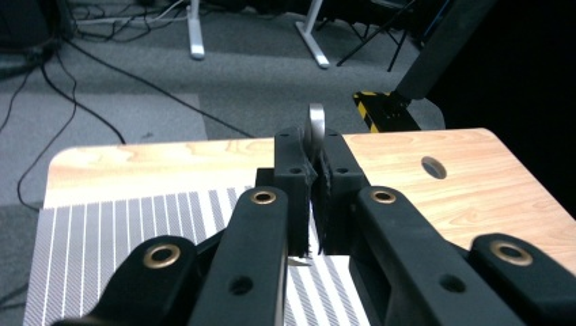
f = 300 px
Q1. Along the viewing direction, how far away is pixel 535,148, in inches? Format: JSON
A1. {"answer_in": 44.6}

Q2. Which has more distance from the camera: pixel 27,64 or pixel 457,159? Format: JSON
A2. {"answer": "pixel 27,64"}

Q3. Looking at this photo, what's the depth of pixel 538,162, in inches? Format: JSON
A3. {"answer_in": 44.1}

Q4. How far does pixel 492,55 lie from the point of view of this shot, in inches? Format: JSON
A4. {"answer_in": 50.6}

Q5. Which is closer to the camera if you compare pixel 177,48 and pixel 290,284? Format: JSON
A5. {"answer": "pixel 290,284"}

